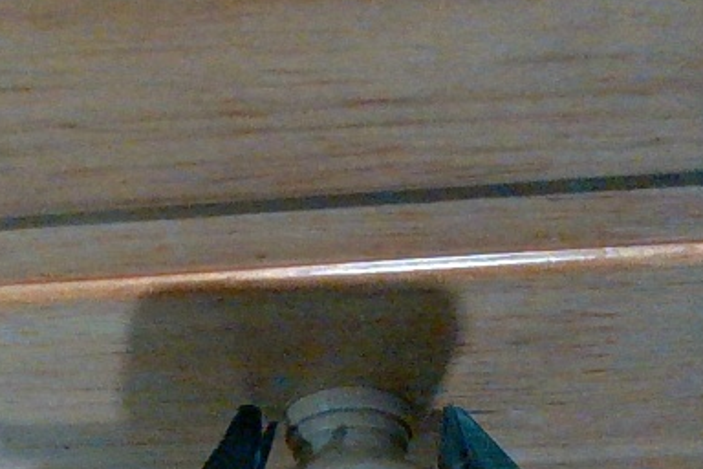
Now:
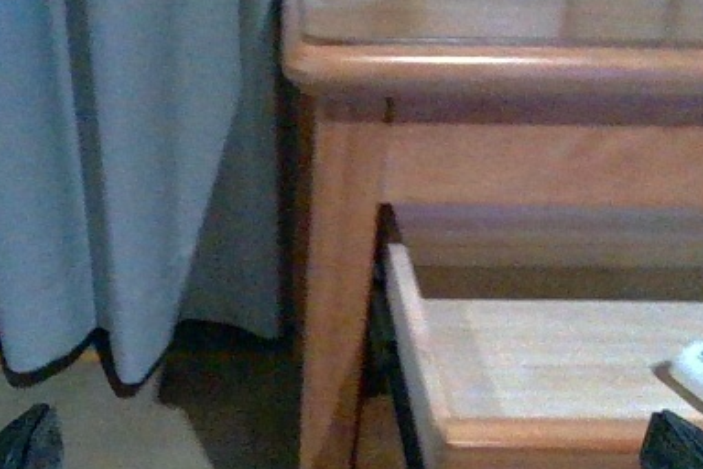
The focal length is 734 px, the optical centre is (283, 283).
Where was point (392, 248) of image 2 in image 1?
out of view
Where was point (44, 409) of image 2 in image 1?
on the gripper
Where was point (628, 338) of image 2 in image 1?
out of view
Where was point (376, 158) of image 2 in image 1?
out of view
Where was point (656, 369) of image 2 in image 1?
out of view
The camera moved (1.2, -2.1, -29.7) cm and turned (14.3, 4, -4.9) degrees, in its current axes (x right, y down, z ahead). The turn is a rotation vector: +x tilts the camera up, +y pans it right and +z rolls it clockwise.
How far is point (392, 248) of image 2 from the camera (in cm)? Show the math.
Same point in image 1: out of view, so can't triangulate
Estimated depth ≈ 40.5 cm
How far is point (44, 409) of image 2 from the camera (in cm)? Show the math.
Same point in image 1: it moves with the camera, so can't triangulate
Estimated depth ≈ 9.7 cm
